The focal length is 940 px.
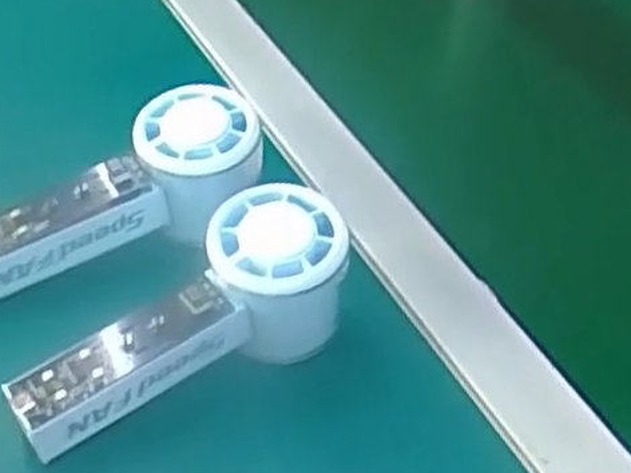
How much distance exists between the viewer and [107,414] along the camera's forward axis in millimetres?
365

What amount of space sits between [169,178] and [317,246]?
0.084 m

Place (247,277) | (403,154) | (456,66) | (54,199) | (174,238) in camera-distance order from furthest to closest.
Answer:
(403,154) → (456,66) → (174,238) → (54,199) → (247,277)

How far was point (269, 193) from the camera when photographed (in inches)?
15.47

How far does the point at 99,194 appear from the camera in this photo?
0.417 metres

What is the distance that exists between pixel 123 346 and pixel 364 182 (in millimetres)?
175

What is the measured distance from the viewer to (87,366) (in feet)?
1.171

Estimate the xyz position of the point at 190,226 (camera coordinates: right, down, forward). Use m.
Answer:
(-0.060, -0.005, 0.449)

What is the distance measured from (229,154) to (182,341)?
9.2cm

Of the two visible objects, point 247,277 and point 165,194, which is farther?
point 165,194

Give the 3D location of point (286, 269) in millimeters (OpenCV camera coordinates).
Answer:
(-11, 13, 371)

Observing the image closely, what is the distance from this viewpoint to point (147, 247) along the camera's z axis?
1.476 ft

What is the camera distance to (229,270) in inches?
14.75

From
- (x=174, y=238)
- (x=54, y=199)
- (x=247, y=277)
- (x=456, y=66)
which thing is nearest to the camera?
(x=247, y=277)

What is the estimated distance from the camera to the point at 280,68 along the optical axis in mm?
582

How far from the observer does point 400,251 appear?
0.473 meters

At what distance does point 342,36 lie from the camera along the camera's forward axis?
1.553 metres

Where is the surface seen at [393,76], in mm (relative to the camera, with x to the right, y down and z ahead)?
(130, -266, 1572)

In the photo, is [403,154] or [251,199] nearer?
[251,199]

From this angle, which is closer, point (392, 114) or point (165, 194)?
point (165, 194)

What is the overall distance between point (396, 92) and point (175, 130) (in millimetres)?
1197

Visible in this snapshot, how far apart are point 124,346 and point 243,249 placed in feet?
0.201

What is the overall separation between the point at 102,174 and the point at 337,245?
11.3 centimetres
